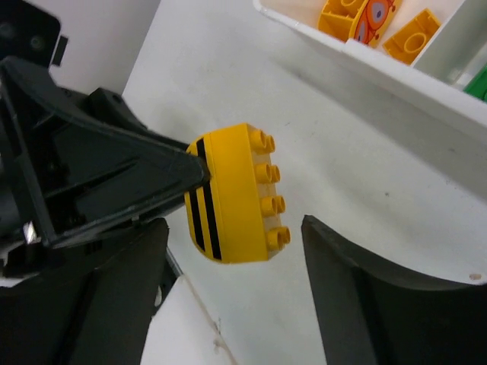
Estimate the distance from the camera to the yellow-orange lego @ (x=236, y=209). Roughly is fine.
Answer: 14 cm
